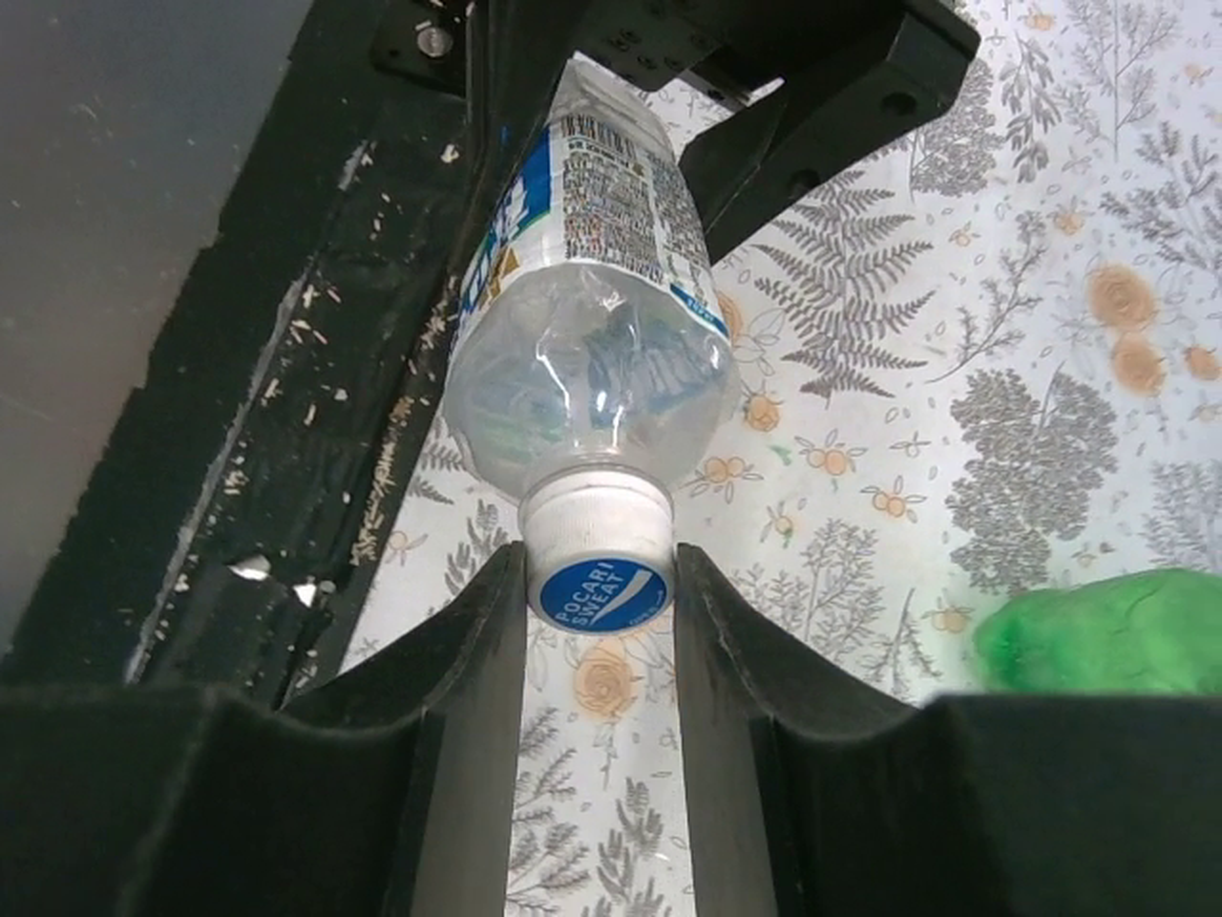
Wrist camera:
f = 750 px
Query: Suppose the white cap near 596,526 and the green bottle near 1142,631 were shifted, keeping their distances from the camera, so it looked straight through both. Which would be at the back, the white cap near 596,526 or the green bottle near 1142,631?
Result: The green bottle.
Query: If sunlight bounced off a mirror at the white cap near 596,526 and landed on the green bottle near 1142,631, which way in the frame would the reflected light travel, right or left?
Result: Right.
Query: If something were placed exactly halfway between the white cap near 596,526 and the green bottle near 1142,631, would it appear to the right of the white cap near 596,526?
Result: Yes.
